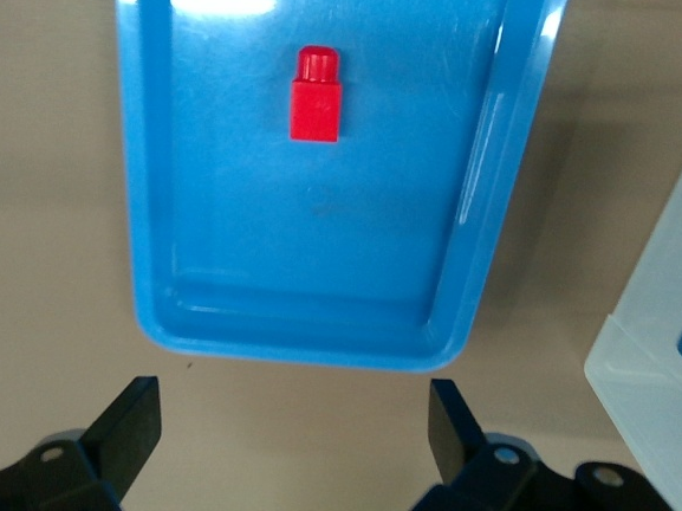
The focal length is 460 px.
Check whether the width of the red block is under 6 centimeters. Answer in JSON.
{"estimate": true}
longest dimension the red block
Use cm. Answer in JSON.
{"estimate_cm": 5.7}
please estimate depth for the blue tray
Use cm. Answer in JSON.
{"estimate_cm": 30.7}
